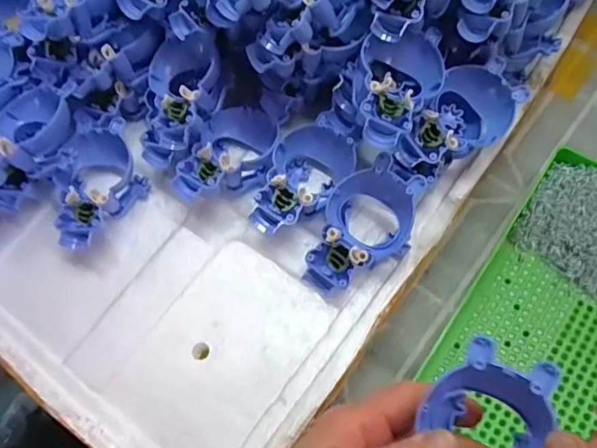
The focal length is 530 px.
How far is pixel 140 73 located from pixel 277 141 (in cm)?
12.9

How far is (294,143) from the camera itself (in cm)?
40.7

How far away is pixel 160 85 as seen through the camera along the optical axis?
1.369ft

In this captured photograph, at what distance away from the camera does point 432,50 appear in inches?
14.96

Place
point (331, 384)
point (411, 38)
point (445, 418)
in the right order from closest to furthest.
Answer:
point (445, 418)
point (331, 384)
point (411, 38)

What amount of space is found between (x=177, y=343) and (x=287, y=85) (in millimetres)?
209

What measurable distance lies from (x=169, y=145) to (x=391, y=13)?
7.18 inches

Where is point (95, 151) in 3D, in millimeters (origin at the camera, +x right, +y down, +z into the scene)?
(-164, -59, 425)

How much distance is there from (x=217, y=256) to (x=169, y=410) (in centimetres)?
11.1

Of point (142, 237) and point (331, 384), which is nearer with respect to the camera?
point (331, 384)

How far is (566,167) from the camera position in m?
0.400

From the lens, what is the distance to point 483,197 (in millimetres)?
432

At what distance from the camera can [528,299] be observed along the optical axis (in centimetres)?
38.1

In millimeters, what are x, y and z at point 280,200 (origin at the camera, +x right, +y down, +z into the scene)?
(-13, -17, 380)

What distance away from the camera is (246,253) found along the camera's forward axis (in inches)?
15.48

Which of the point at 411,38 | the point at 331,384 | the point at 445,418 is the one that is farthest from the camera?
the point at 411,38

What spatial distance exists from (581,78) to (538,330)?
24.4 centimetres

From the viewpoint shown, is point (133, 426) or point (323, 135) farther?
point (323, 135)

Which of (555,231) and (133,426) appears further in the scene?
(555,231)

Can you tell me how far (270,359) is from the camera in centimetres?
36.0

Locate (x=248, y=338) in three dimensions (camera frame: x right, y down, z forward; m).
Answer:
(-0.035, 0.080, 0.367)

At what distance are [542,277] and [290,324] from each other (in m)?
0.189

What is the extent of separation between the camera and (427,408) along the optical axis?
24.5 cm
